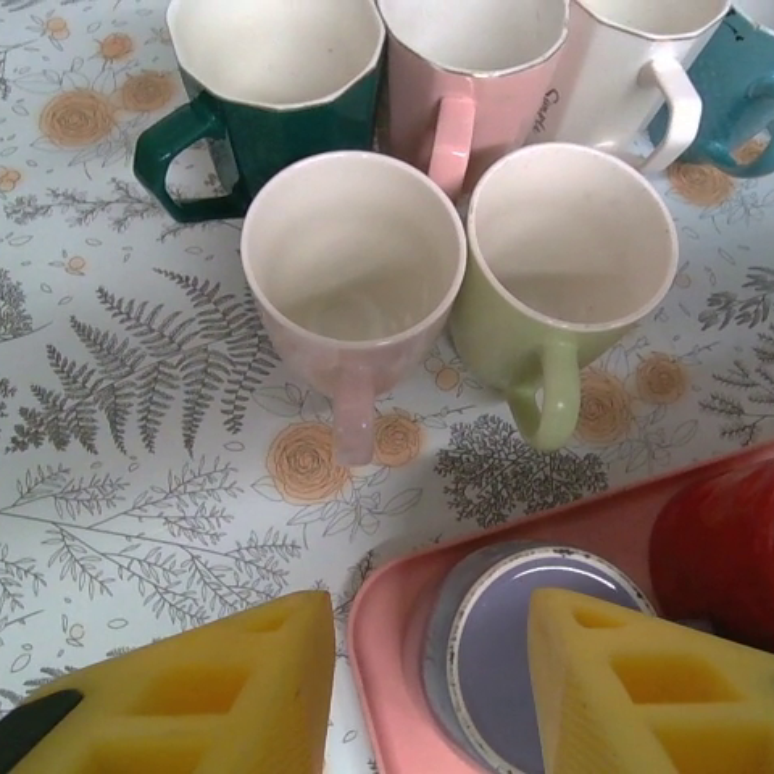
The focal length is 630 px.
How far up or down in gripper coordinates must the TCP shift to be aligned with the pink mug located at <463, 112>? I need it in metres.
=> For the arm to point straight at the pink mug located at <463, 112>, its up/down shift in the gripper frame is 0.062 metres up.
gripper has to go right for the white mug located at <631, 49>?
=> yes
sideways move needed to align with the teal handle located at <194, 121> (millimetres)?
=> From here, 89 millimetres to the left.
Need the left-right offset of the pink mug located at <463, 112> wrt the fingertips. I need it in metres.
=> 0.015 metres to the right, roughly.
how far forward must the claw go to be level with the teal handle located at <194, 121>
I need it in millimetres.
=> It's 189 millimetres.
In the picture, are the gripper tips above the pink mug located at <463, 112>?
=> No.
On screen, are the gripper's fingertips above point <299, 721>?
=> Yes.
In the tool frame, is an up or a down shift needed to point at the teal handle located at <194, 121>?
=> It's up.
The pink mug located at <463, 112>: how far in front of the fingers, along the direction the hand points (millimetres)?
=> 208 millimetres.
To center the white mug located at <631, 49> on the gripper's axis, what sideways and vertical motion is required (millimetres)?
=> Move the gripper 89 millimetres to the right and 86 millimetres up.
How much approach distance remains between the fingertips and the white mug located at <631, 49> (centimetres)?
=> 23.9 centimetres more.
